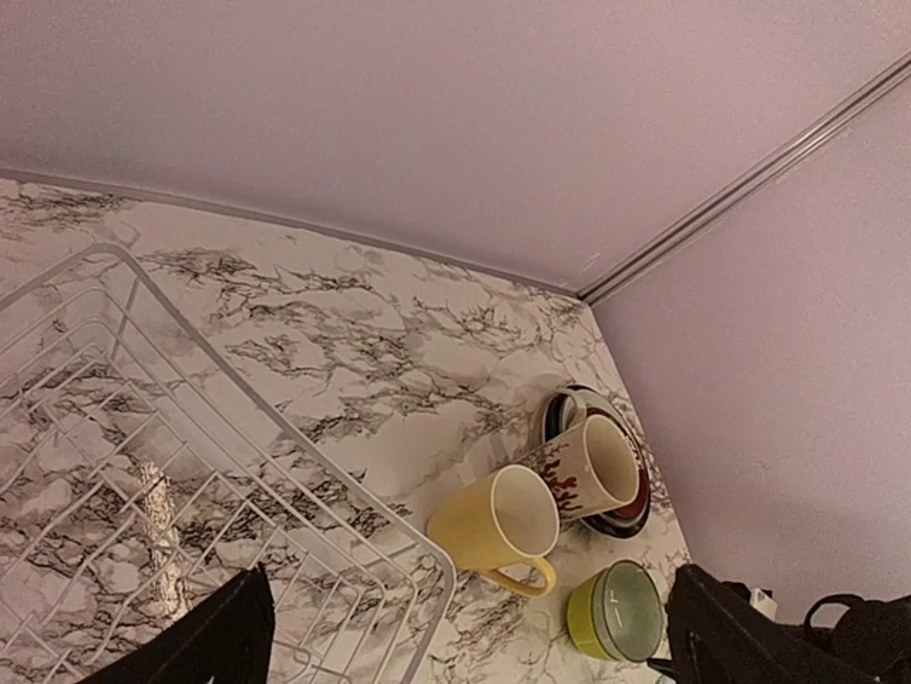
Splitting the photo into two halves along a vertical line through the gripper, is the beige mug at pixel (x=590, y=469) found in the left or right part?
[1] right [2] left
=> [1]
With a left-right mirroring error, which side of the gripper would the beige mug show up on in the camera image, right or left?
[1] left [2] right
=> [1]
